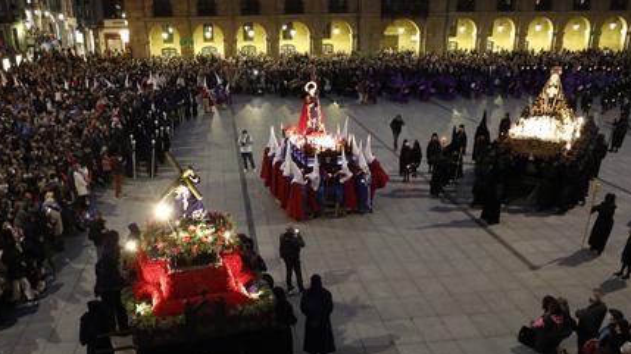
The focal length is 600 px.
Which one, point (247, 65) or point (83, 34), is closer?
point (247, 65)

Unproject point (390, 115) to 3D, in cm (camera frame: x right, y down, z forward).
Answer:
(344, -284, 2834)

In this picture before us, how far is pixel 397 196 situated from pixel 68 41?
5865cm

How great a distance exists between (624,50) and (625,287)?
43.9 metres

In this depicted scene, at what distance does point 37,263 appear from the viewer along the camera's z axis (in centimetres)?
1170

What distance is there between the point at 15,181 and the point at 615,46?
170 feet

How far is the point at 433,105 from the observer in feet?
101

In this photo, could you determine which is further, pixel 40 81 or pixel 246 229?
pixel 40 81

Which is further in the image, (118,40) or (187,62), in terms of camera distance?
(118,40)

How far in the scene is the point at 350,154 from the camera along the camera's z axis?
52.5 ft

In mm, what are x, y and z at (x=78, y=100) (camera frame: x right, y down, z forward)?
(-9906, -3168, 24651)

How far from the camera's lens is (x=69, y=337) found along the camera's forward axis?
9892mm

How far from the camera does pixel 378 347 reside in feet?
31.5

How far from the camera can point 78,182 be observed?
15.1m

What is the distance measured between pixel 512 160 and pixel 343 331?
8523 millimetres

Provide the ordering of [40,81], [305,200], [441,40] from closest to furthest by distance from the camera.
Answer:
[305,200] → [40,81] → [441,40]

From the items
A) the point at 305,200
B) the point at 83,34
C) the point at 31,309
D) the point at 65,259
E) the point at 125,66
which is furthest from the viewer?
the point at 83,34

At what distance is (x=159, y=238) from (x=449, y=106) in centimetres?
2357

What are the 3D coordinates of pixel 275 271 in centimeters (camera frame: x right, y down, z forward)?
(-84, 197, 1231)

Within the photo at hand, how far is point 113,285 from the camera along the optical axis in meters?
9.51

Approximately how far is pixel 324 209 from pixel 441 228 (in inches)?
120

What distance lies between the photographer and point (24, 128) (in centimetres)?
1925

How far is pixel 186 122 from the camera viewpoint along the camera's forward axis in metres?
27.3
